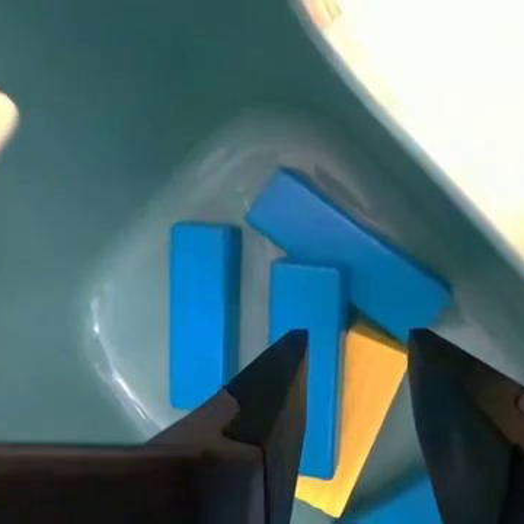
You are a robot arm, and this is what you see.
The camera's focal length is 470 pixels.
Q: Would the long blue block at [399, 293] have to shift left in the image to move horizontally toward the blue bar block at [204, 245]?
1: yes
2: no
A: 1
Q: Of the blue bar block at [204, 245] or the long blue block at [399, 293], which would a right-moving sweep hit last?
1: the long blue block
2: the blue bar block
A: 1
